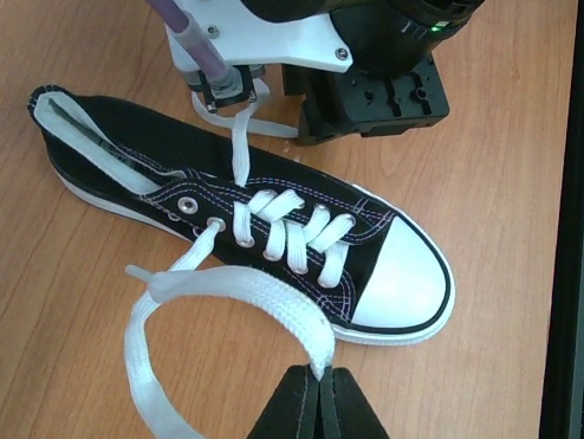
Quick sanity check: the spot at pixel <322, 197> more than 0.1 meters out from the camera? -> Yep.
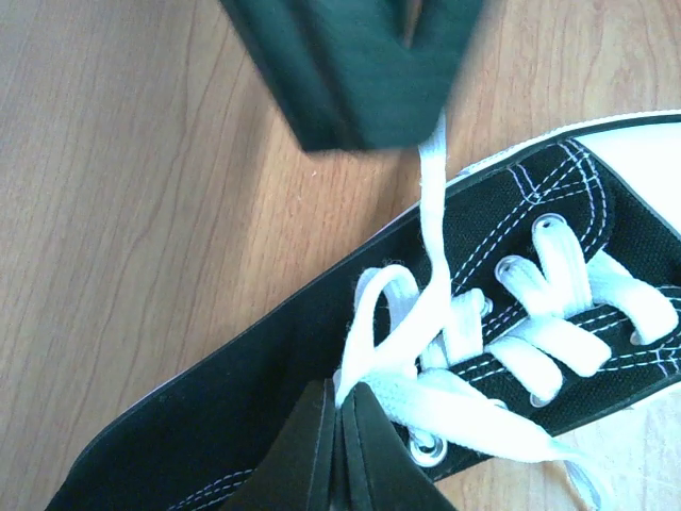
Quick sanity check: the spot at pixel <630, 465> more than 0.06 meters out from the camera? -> Yep.
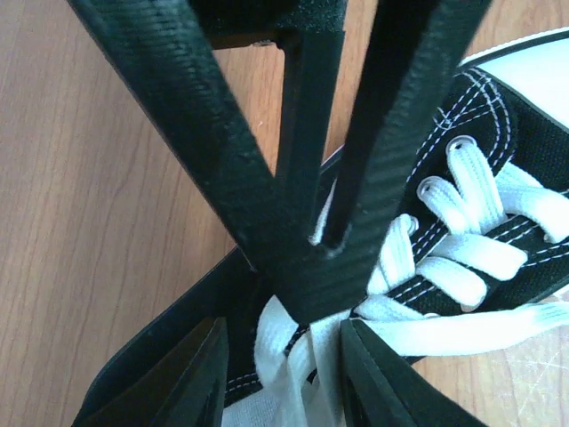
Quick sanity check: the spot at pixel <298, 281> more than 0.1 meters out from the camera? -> Nope.
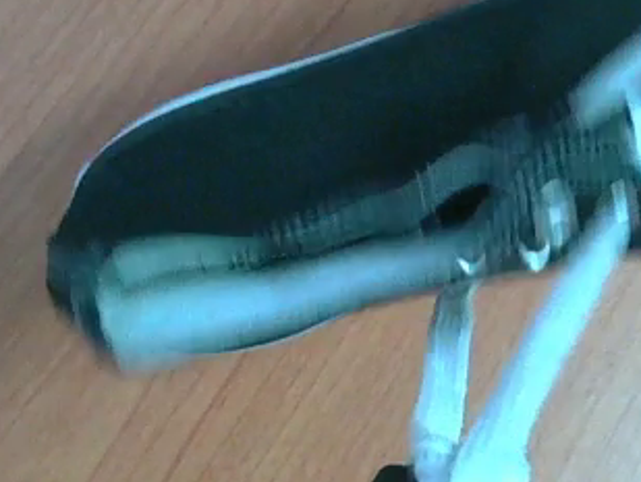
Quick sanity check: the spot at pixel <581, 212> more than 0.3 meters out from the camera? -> Nope.
